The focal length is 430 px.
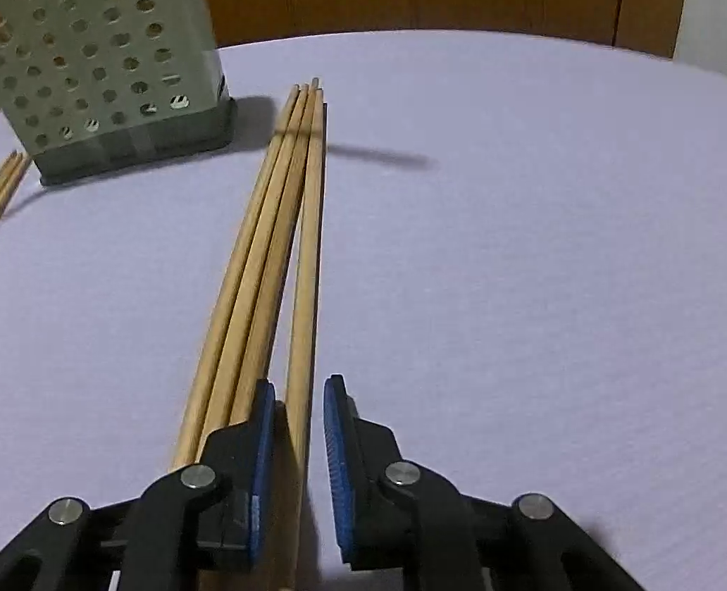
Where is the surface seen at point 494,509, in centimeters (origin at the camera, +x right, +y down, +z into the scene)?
(2.7, 4.2, 7.6)

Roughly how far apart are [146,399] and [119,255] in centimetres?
7.7

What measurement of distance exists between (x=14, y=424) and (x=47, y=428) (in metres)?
0.02

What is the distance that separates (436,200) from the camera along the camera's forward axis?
18.6cm

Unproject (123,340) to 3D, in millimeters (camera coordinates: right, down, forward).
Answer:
(-89, 18, 145)

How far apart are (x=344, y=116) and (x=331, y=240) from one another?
9.8 cm

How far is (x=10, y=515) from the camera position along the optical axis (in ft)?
0.32

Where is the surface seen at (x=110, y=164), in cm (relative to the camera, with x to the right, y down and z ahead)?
(-14.5, -7.6, 21.2)

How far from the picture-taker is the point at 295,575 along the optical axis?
100 millimetres

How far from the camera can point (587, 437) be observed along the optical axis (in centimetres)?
12.0

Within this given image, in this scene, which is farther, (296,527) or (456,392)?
(456,392)

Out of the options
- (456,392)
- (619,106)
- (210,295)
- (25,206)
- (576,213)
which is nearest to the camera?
(456,392)

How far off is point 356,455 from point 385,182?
13.6 centimetres

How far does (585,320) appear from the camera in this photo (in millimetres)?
146

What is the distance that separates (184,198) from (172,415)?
0.366 ft

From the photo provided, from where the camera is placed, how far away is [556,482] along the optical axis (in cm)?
11.2

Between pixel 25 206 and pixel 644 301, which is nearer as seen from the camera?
pixel 644 301

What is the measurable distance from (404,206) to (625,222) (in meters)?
0.11

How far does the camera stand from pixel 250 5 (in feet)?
3.47

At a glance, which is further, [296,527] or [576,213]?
[576,213]

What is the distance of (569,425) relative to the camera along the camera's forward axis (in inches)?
4.83

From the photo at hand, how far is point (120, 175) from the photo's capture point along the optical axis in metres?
0.21

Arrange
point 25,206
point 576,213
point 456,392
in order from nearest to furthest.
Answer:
point 456,392, point 576,213, point 25,206
